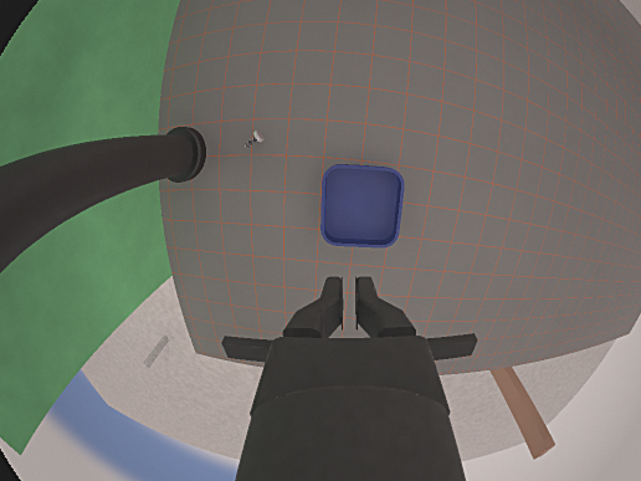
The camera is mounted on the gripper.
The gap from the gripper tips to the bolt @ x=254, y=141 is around 270 millimeters.
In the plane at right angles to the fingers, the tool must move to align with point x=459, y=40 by 170 millimeters to the right and 274 millimeters up.
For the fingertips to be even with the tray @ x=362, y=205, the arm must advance 221 millimeters.
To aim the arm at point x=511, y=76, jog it 267 millimeters to the right and 234 millimeters up.
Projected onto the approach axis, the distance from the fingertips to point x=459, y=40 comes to 236 millimeters.
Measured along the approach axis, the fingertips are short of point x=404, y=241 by 223 millimeters.
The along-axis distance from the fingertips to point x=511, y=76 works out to 235 millimeters.
